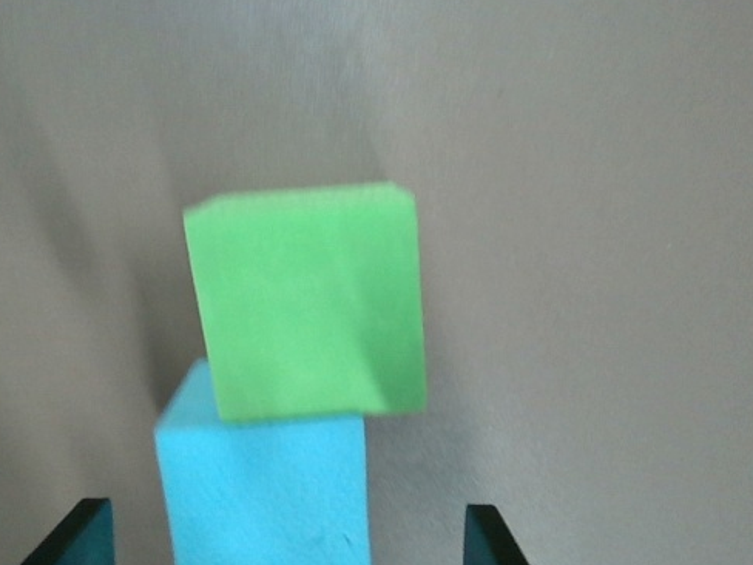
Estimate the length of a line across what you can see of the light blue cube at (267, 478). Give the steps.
Physical size ≈ 5.8 cm
Endpoints: (163, 487), (366, 470)
Size in the image = sqrt((366 - 163)^2 + (487 - 470)^2) = 204 px
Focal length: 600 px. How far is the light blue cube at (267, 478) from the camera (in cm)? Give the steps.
Depth = focal length * physical size / size in the image = 600 * 5.8 / 204 = 17.1 cm
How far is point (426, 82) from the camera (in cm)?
20.4
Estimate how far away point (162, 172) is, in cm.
20.8
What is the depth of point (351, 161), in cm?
21.0
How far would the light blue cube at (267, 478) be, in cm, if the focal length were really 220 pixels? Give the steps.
Depth = focal length * physical size / size in the image = 220 * 5.8 / 204 = 6.3 cm
